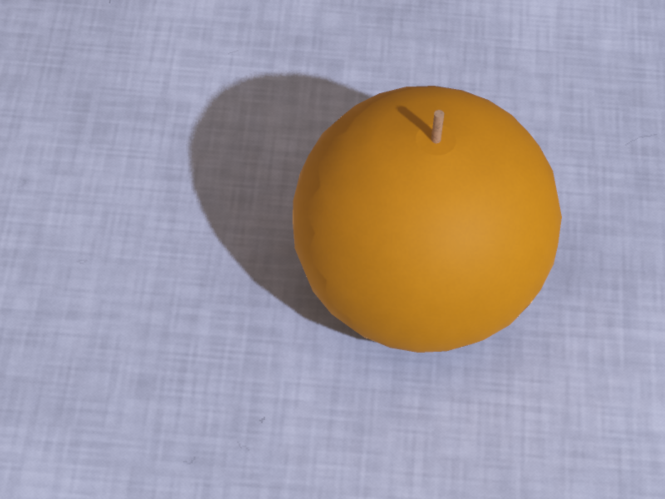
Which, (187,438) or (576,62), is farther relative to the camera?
(576,62)

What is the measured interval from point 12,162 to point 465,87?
0.141 meters

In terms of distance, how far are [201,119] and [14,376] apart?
0.345 ft

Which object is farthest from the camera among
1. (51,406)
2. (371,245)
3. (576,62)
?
(576,62)

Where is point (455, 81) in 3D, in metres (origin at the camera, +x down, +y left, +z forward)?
(-0.052, -0.038, 0.573)

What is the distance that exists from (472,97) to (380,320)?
6.5 centimetres

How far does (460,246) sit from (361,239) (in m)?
0.026

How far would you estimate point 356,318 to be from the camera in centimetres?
48.2

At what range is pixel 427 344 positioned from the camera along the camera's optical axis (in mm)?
484

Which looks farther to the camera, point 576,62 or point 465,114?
point 576,62

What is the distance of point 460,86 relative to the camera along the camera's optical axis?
1.877 feet

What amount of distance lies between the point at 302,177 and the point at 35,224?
91 mm

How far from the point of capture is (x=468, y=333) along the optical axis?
481 millimetres

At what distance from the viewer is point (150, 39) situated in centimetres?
57.9

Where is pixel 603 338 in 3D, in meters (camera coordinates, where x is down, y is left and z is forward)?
(0.025, -0.076, 0.517)

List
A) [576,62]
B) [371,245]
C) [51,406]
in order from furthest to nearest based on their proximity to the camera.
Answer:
1. [576,62]
2. [51,406]
3. [371,245]

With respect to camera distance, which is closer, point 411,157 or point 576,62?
point 411,157

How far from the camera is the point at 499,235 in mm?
467

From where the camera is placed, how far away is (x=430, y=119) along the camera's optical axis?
476 mm

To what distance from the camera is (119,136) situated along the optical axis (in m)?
0.555

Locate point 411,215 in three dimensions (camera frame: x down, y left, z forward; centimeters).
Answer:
(-0.9, -2.0, 46.3)

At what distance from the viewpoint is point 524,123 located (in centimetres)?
56.4
